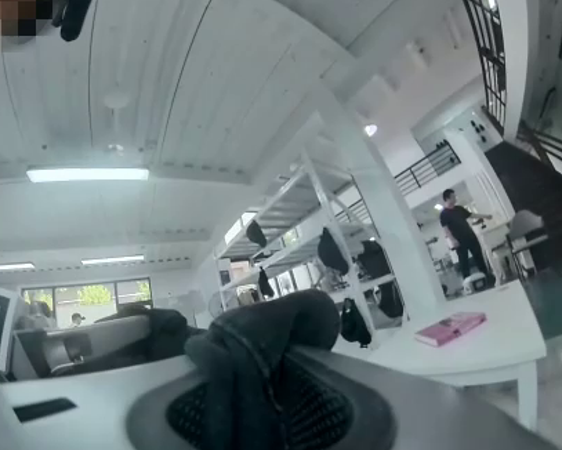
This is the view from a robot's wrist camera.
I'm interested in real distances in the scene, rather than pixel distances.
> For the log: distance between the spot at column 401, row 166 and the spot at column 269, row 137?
Somewhere around 607 centimeters.
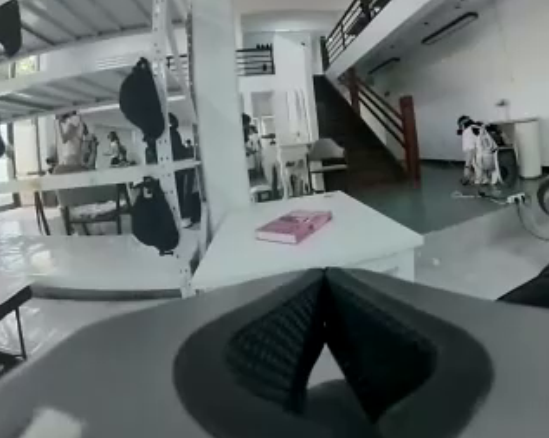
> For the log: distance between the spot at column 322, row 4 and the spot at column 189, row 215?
Somewhere around 665 centimeters.
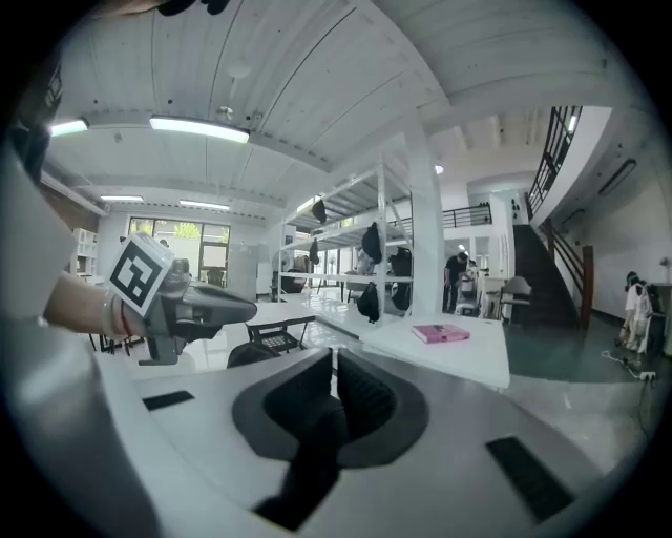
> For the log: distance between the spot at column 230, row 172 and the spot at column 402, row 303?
Somewhere around 361 centimeters.
